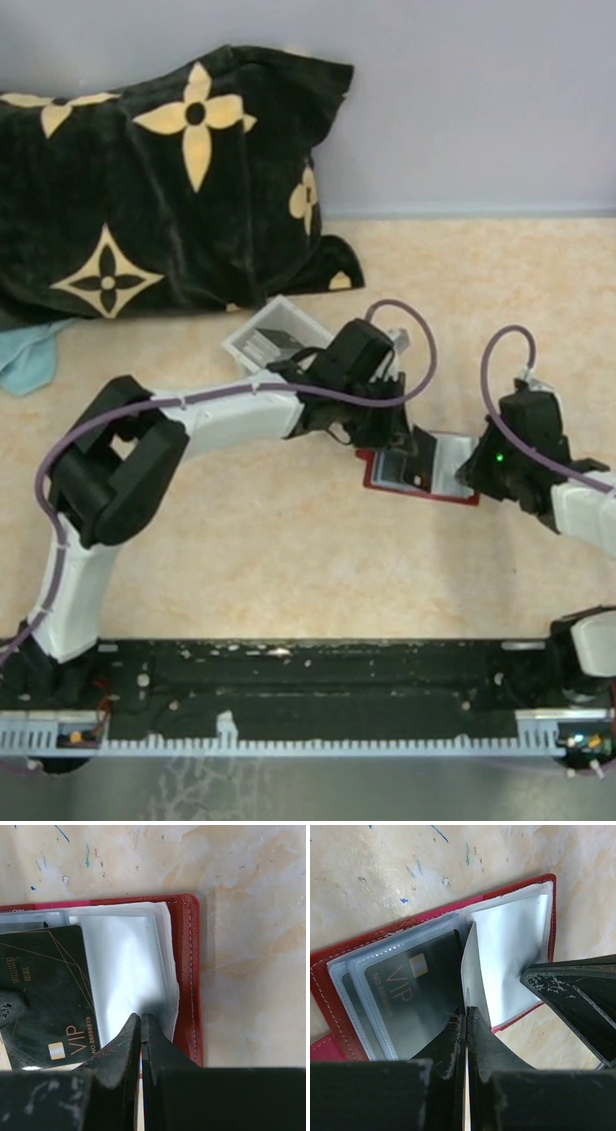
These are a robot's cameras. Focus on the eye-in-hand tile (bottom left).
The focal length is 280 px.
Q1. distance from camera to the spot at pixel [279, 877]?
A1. It's about 111mm away.

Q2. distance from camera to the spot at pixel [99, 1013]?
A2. It's about 162mm away.

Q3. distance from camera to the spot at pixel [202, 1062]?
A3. It's about 148mm away.

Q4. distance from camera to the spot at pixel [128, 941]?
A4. It's about 137mm away.

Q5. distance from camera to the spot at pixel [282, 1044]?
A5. It's about 129mm away.

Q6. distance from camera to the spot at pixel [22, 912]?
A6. It's about 165mm away.

